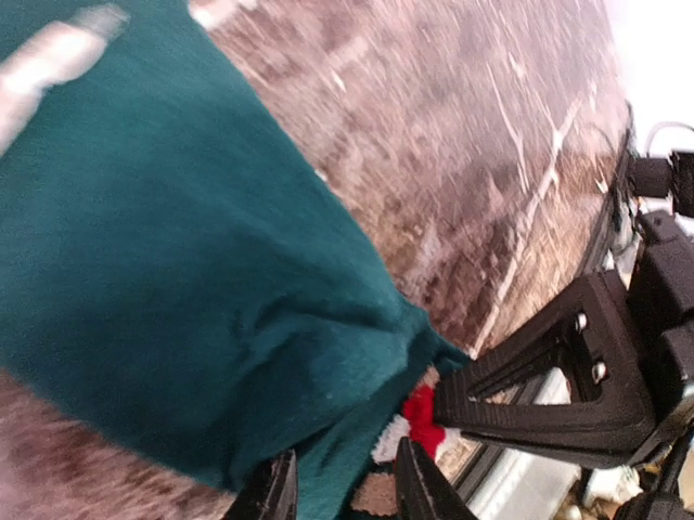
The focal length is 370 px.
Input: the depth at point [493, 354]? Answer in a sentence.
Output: Point [493, 354] has a depth from the camera of 0.127 m.
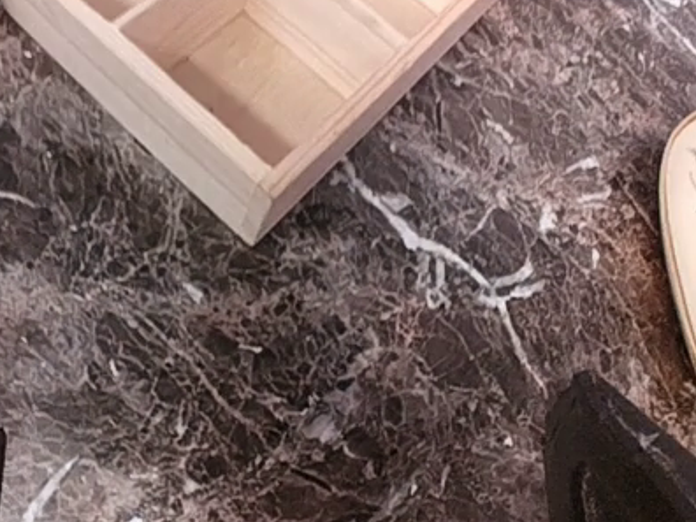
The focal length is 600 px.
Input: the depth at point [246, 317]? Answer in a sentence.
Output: Point [246, 317] has a depth from the camera of 0.219 m.
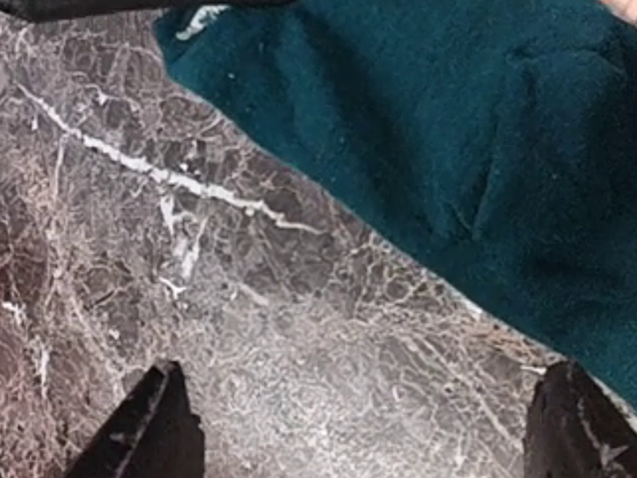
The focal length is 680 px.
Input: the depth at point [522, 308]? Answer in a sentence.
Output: Point [522, 308] has a depth from the camera of 0.171 m.
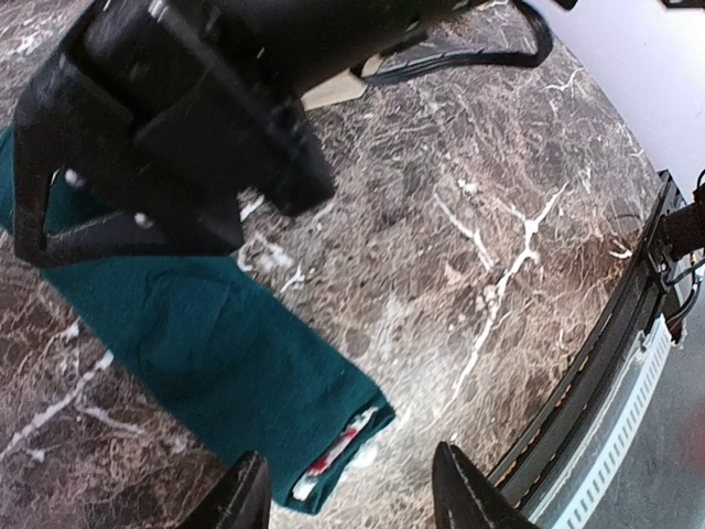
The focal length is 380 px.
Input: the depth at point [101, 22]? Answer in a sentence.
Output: Point [101, 22] has a depth from the camera of 0.042 m.
